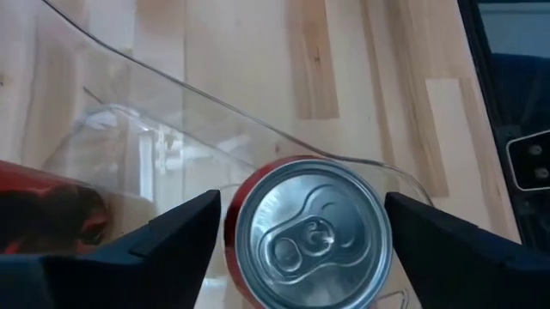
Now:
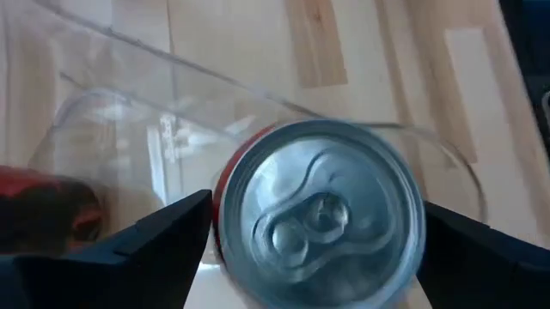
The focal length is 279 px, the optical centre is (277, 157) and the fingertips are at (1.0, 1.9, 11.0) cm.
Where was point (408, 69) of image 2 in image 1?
[393, 111]
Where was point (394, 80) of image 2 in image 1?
[380, 120]
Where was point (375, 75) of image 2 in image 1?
[363, 113]
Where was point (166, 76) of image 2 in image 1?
[177, 99]
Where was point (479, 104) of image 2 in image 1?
[453, 149]
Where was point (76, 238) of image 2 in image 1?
[83, 240]
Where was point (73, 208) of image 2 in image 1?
[83, 211]
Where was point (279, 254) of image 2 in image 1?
[279, 262]
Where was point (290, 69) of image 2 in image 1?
[289, 101]
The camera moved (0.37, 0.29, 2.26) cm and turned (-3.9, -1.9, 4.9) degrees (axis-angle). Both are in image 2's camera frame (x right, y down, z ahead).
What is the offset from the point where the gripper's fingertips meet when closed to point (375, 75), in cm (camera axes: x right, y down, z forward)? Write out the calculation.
In image 1: (363, 113)
Lens distortion: small, but the parallax is too slight for a reliable depth
Depth ≈ 21.9 cm
Right of the camera = (x − centre x) × depth / focal length = (375 − 277) × 21.9 / 279 = 7.7 cm
Down from the camera = (y − centre y) × depth / focal length = (75 − 157) × 21.9 / 279 = -6.4 cm
From the fingertips = (right, down, depth) − fingertips = (7.7, -6.4, 21.9) − (1.0, 1.9, 11.0) = (6.7, -8.3, 10.9) cm
Would closing now pinch that exact spot? no
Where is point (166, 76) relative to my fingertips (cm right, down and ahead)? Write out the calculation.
In image 1: (177, 99)
Lens distortion: small, but the parallax is too slight for a reliable depth
Depth ≈ 21.2 cm
Right of the camera = (x − centre x) × depth / focal length = (166 − 277) × 21.2 / 279 = -8.4 cm
Down from the camera = (y − centre y) × depth / focal length = (76 − 157) × 21.2 / 279 = -6.2 cm
From the fingertips = (right, down, depth) − fingertips = (-8.4, -6.2, 21.2) − (1.0, 1.9, 11.0) = (-9.4, -8.1, 10.2) cm
Would closing now pinch that exact spot? no
